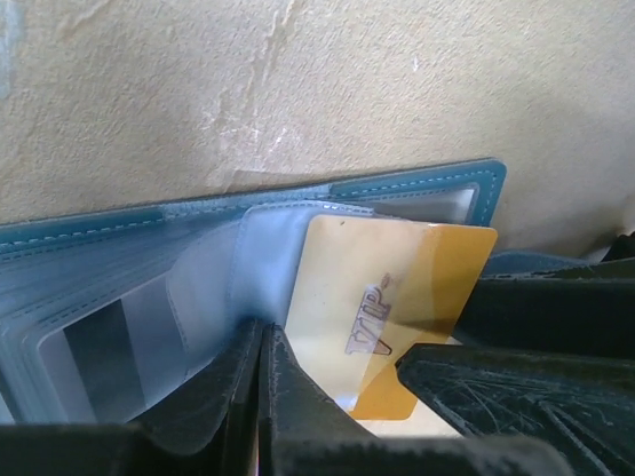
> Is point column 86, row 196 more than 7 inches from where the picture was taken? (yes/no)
no
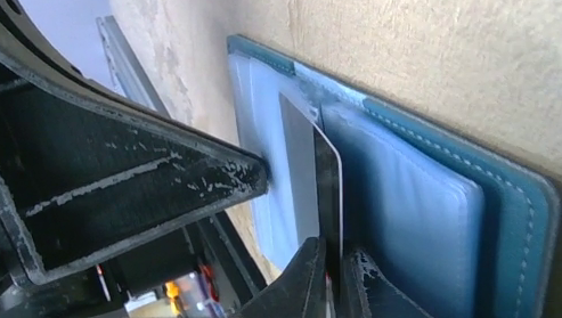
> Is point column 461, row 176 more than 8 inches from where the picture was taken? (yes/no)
no
